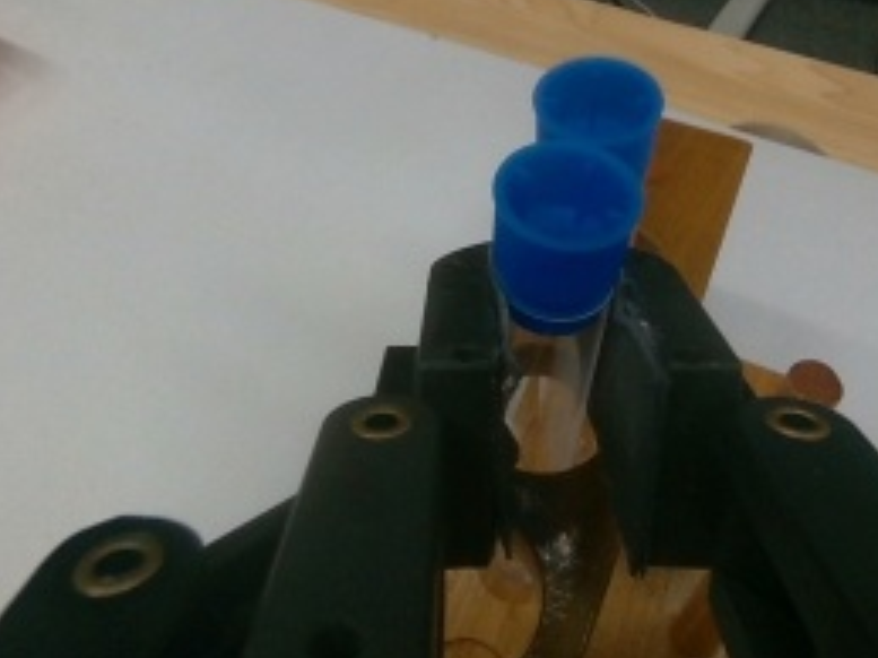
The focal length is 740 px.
the blue cap near (567, 191) - width (cm):
1.2
distance camera to the blue cap near (567, 191) (cm):
6.9
length of the blue cap near (567, 191) (cm):
1.9
